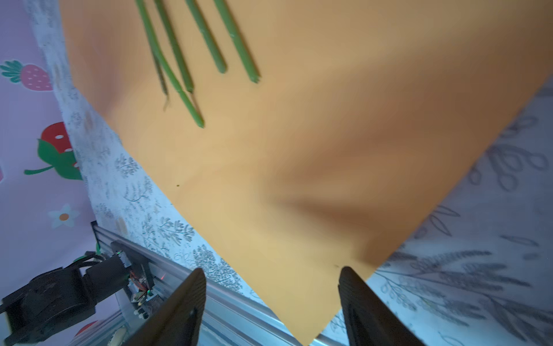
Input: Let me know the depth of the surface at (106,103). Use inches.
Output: 11.6 inches or so.
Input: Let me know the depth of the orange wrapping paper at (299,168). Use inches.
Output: 4.7 inches or so.
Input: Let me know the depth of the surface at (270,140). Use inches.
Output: 5.1 inches or so.
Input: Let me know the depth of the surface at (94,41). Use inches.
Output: 10.6 inches or so.
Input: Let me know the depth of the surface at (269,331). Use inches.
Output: 7.0 inches or so.
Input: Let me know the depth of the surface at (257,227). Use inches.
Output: 6.1 inches or so.
